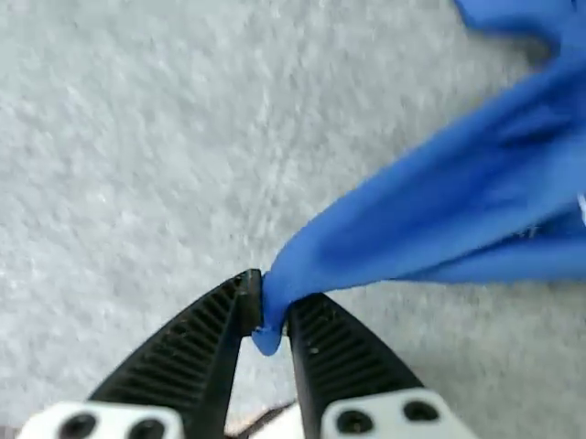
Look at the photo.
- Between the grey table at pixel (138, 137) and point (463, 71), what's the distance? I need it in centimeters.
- ~16.6 cm
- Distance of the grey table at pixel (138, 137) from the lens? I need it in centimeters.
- ~21.9 cm
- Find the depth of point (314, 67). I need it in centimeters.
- ~20.6 cm
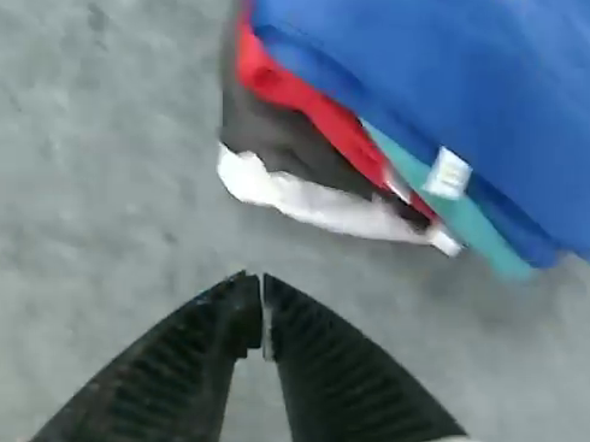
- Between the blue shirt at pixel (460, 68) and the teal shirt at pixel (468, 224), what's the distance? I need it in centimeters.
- ~6.4 cm
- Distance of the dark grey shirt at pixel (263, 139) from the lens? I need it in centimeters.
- ~23.2 cm
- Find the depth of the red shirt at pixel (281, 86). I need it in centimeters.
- ~22.0 cm
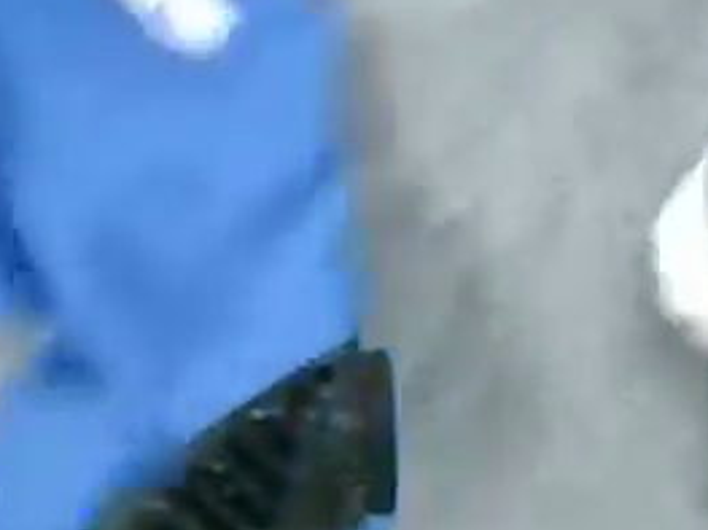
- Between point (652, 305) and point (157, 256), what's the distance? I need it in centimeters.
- ~10.8 cm
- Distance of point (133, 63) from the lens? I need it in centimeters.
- ~24.2 cm
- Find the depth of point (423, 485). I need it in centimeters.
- ~27.3 cm
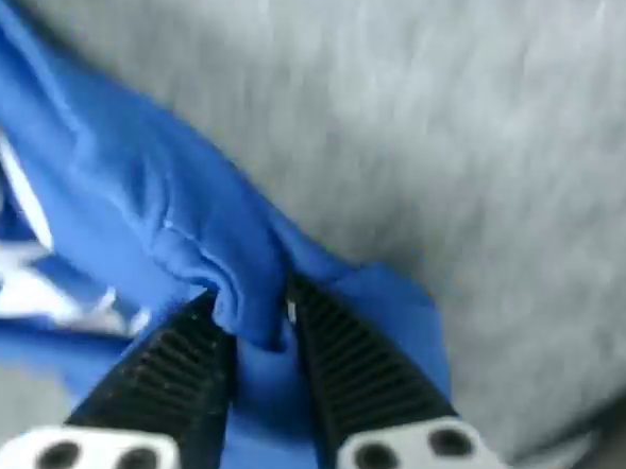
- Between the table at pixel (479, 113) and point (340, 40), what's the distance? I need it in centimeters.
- ~3.9 cm
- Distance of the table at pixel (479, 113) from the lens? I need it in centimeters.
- ~12.1 cm
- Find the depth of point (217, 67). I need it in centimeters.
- ~11.8 cm
